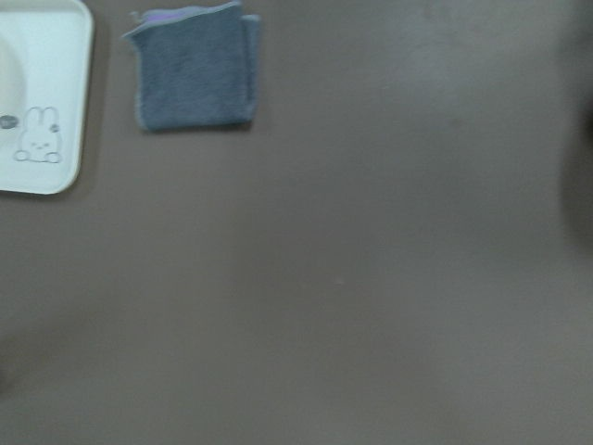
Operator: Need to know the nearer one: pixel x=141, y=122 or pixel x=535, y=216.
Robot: Pixel x=535, y=216
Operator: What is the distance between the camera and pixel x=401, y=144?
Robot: 0.410 metres
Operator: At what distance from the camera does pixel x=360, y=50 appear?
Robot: 0.422 metres
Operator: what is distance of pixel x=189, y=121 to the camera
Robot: 0.442 metres
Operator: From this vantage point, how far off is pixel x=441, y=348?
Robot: 0.392 metres
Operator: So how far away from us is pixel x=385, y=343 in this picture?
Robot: 0.402 metres
